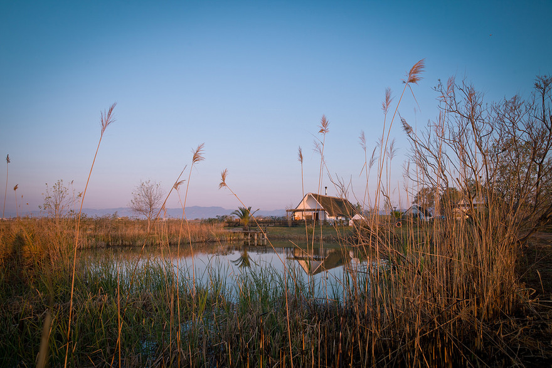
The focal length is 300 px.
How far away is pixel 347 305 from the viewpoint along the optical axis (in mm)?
2621

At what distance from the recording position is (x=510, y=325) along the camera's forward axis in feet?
7.91

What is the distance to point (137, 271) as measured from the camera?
15.7ft

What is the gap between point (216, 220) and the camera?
92.3 ft

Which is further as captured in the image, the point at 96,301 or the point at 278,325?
the point at 96,301

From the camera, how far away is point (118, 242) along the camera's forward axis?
14.7m

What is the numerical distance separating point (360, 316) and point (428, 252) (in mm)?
888

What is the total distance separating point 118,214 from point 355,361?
2059 centimetres

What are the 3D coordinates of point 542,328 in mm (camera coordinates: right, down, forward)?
(2248, 1218, 2520)

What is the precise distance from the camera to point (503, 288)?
8.80 ft

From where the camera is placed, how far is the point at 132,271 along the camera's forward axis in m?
4.84

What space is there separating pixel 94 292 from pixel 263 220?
2700 cm

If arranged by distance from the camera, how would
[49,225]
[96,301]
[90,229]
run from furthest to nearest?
[90,229]
[49,225]
[96,301]

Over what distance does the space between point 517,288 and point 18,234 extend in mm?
8191

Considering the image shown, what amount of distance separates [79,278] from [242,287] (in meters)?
2.27

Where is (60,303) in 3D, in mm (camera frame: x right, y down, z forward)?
(-2575, 1424, 3566)

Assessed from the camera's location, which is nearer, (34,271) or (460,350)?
(460,350)

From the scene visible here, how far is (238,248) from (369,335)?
1314 centimetres

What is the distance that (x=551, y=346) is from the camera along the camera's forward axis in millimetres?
2129

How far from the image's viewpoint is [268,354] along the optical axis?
220cm

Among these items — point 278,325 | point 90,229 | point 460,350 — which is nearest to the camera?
point 460,350

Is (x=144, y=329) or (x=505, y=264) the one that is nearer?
(x=505, y=264)

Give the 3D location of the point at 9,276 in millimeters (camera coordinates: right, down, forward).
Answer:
(-4235, 1477, 4746)
